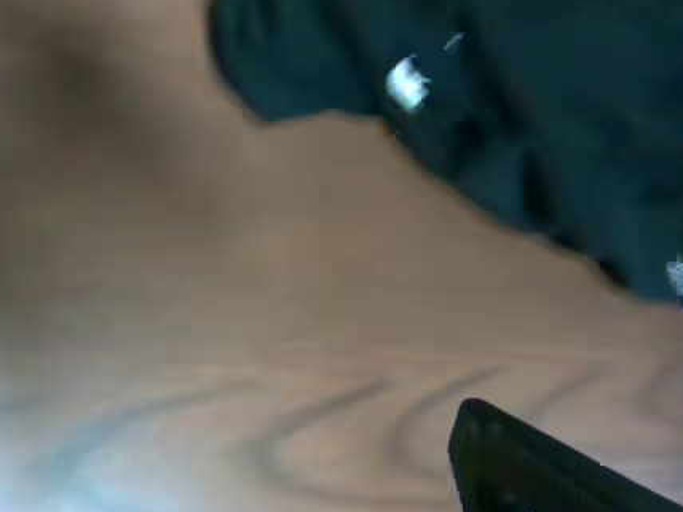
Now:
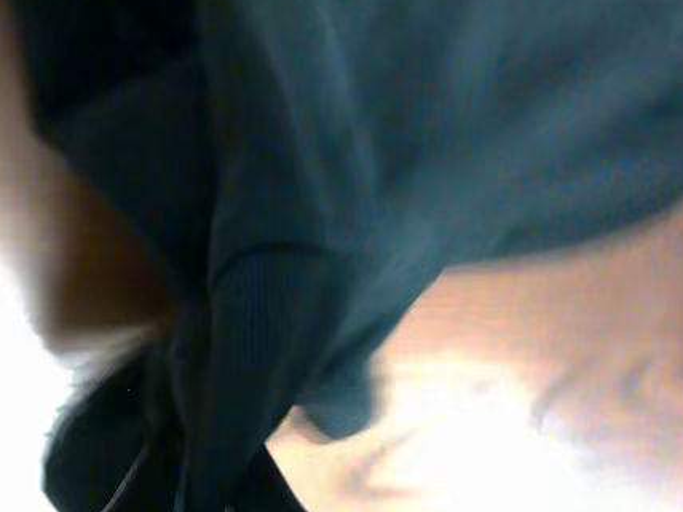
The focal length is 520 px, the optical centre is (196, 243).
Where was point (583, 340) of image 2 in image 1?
[665, 343]
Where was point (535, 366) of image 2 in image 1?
[630, 361]
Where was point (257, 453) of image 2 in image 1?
on the gripper
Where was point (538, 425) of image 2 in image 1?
[648, 412]
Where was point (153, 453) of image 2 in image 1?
on the gripper
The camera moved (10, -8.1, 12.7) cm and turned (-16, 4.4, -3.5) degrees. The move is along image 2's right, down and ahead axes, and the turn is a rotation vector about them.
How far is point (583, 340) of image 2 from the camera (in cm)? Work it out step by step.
Same point in image 1: (665, 343)
Lens distortion: too large to triangulate
Depth ≈ 32.7 cm
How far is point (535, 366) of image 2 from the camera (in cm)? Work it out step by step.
Same point in image 1: (630, 361)
Lens distortion: too large to triangulate
Depth ≈ 31.2 cm
